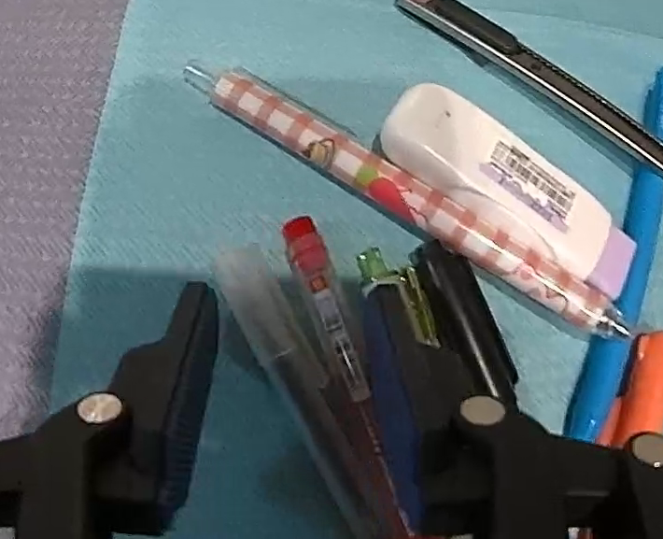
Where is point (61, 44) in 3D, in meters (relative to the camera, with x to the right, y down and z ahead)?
(-0.081, -0.065, 0.148)

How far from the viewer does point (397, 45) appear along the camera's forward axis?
6.49 inches

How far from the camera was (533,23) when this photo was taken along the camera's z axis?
0.177 metres

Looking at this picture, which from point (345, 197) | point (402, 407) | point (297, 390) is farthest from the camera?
point (345, 197)

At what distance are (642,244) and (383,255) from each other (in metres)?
0.077

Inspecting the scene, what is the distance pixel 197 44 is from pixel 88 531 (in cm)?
13.6

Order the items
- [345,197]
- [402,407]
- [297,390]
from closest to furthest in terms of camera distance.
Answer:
[402,407] → [297,390] → [345,197]

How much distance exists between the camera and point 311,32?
0.531 feet

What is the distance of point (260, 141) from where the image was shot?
14.9 centimetres

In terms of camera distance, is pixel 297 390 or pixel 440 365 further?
pixel 297 390

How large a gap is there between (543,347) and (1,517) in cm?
12.9

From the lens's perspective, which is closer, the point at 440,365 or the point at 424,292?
the point at 440,365

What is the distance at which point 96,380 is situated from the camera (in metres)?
0.126

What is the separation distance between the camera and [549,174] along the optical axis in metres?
0.141

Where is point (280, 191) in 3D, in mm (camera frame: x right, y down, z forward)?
(-13, -20, 147)

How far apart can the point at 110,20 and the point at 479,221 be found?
12.2cm

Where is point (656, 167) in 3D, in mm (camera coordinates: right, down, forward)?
(102, -27, 156)

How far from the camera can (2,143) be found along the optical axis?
0.449 feet

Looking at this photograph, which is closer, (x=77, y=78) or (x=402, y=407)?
(x=402, y=407)

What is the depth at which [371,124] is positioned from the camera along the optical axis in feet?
0.509

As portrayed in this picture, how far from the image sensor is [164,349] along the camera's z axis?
94 millimetres

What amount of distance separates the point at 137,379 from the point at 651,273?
0.479 ft

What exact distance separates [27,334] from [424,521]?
10.1 cm
